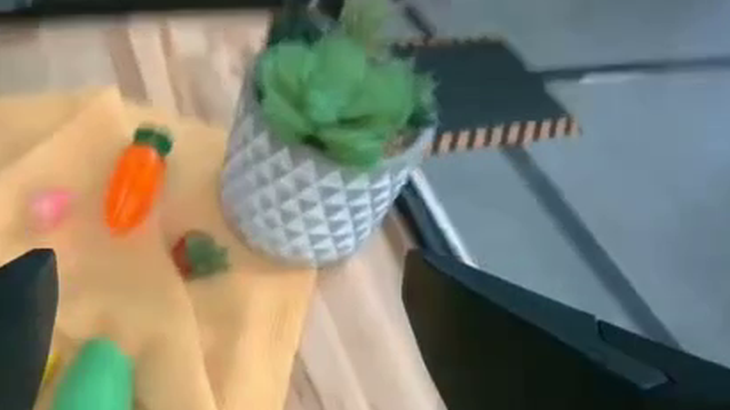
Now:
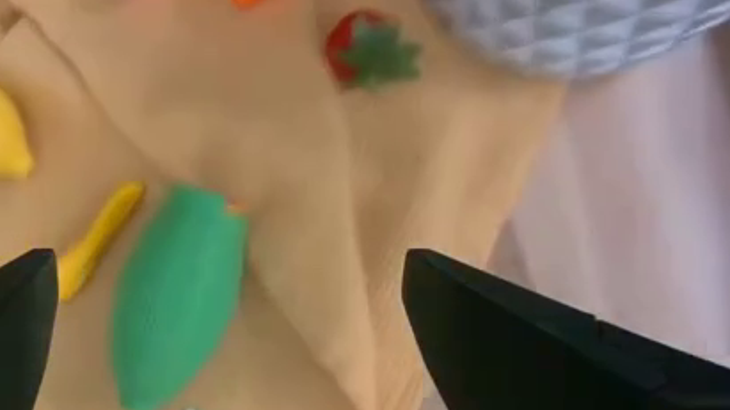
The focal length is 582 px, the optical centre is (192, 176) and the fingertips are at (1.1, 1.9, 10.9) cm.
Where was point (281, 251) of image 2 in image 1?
[157, 381]
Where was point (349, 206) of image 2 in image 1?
[197, 345]
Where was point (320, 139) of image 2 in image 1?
[175, 309]
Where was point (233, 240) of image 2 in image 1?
[126, 371]
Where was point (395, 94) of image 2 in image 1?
[217, 280]
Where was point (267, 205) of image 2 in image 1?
[145, 353]
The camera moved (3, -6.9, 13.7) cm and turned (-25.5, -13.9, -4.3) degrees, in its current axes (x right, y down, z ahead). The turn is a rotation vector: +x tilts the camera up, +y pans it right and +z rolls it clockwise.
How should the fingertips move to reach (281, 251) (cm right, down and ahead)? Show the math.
Match in image 1: (157, 381)
Lens distortion: small
With the camera's turn undone = (157, 381) rotated by (25.5, 13.9, 4.3) degrees = (295, 116)
Shift in y = 116 − 251 = -135 px
Pixels from centre = 116 − 176 = -60 px
Depth = (focal length × move down − pixels from centre × move ahead) / shift = (582 × (-6.9) − (-60) × 13.7) / (-135) = (-4015.8 − (-822)) / (-135) = -3193.8 / (-135) = 23.7 cm
Right of the camera = (x − centre x) × depth / focal length = (281 − 192) × 23.7 / 582 = 3.6 cm
Down from the camera = (y − centre y) × depth / focal length = (251 − 176) × 23.7 / 582 = 3.1 cm
Offset = (right, down, depth) − fingertips = (3.6, 3.1, 23.7) − (1.1, 1.9, 10.9) = (2.5, 1.2, 12.8) cm
Between the fingers? no
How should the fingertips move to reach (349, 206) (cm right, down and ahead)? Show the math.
Match in image 1: (197, 345)
Lens distortion: small
With the camera's turn undone = (197, 345) rotated by (25.5, 13.9, 4.3) degrees = (338, 86)
Shift in y = 86 − 206 = -120 px
Pixels from centre = 86 − 176 = -90 px
Depth = (focal length × move down − pixels from centre × move ahead) / shift = (582 × (-6.9) − (-90) × 13.7) / (-120) = (-4015.8 − (-1233)) / (-120) = -2782.8 / (-120) = 23.2 cm
Right of the camera = (x − centre x) × depth / focal length = (349 − 192) × 23.2 / 582 = 6.3 cm
Down from the camera = (y − centre y) × depth / focal length = (206 − 176) × 23.2 / 582 = 1.2 cm
Offset = (right, down, depth) − fingertips = (6.3, 1.2, 23.2) − (1.1, 1.9, 10.9) = (5.2, -0.7, 12.3) cm
Between the fingers? no
